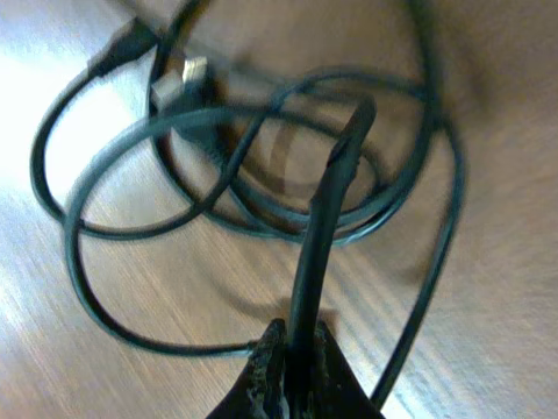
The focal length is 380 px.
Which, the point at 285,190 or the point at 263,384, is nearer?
the point at 263,384

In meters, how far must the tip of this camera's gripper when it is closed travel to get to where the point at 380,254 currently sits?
0.087

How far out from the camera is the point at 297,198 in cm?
18.3

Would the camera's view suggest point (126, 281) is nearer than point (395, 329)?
No

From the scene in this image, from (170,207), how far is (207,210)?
0.024 m

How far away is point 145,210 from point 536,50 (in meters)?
0.200

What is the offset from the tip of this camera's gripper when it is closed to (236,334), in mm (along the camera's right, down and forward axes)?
(-27, 30, 102)

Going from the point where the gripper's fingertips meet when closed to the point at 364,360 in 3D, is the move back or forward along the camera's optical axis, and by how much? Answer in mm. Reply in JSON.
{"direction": "forward", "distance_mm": 80}

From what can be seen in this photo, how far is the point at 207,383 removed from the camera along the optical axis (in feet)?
0.669

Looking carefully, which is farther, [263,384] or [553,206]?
[553,206]

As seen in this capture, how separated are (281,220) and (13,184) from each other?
18.0 centimetres

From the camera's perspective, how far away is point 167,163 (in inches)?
8.06

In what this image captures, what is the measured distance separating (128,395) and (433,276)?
183 mm

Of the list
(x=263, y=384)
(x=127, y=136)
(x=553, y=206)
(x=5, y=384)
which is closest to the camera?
(x=263, y=384)

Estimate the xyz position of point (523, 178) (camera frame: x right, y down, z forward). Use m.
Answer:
(0.101, -0.013, 0.150)

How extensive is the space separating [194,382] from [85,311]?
0.263 ft

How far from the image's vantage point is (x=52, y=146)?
0.761 feet

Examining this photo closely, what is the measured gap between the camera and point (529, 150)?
0.149m

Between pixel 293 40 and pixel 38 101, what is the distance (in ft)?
0.533

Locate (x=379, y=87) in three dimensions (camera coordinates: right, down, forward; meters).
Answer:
(0.045, -0.055, 0.167)

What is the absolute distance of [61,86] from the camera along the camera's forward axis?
22.8 cm

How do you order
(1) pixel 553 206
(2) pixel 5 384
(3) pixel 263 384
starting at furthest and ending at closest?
(2) pixel 5 384, (1) pixel 553 206, (3) pixel 263 384

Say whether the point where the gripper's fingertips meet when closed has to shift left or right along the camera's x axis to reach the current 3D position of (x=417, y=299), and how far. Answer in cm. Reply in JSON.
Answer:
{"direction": "right", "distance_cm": 5.7}

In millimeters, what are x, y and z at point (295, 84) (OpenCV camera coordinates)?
(8, -59, 179)

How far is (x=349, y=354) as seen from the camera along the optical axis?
0.580 ft

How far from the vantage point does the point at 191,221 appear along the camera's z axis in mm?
203

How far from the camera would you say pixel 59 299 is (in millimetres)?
236
